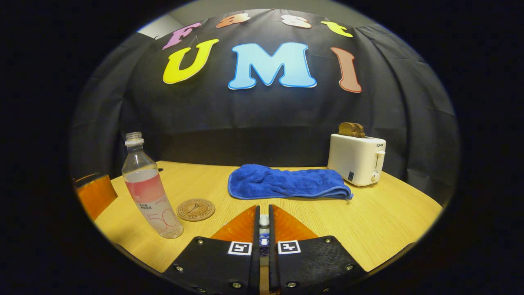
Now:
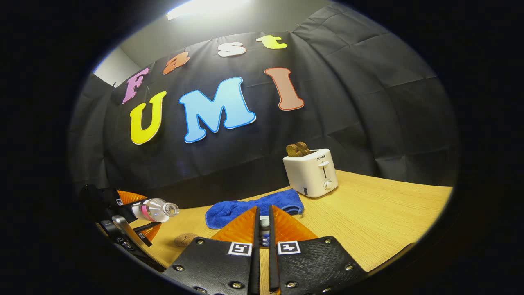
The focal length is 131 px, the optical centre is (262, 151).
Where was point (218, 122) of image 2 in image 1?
[273, 76]
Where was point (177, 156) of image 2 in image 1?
[213, 101]
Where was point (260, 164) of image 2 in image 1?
[305, 134]
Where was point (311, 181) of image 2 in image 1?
[362, 167]
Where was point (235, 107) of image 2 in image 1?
[296, 68]
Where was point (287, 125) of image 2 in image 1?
[341, 104]
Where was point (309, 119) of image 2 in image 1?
[362, 107]
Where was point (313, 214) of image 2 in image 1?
[359, 203]
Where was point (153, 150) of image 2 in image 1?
[185, 92]
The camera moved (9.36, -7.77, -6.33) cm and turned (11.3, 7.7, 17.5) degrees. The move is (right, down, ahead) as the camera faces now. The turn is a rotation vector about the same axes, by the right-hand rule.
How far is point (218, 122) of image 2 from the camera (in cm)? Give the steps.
Match in image 1: (273, 76)
Lens distortion: too large to triangulate
Estimated depth ≈ 56.0 cm
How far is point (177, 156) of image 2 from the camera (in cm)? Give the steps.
Match in image 1: (213, 101)
Lens distortion: too large to triangulate
Estimated depth ≈ 52.3 cm
